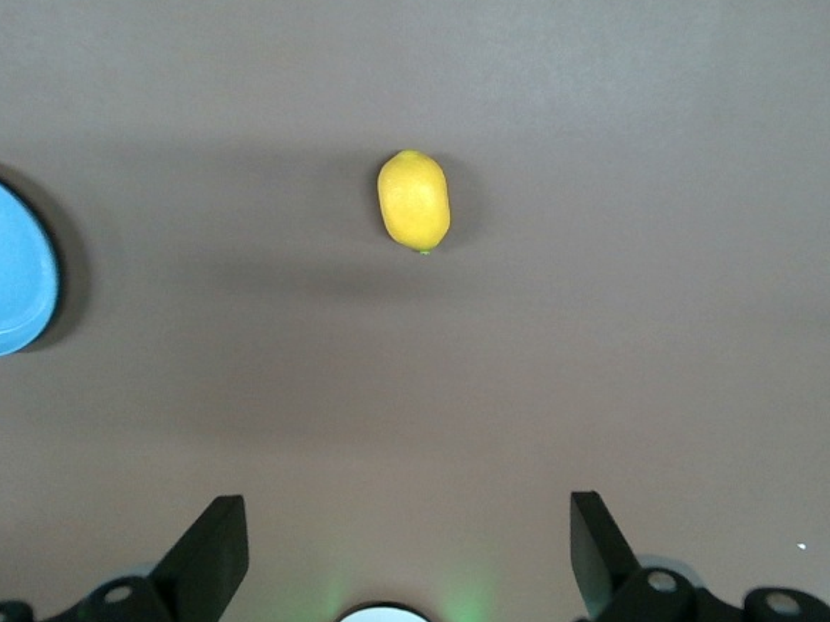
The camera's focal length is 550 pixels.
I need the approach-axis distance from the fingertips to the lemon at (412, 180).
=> ~30.2 centimeters
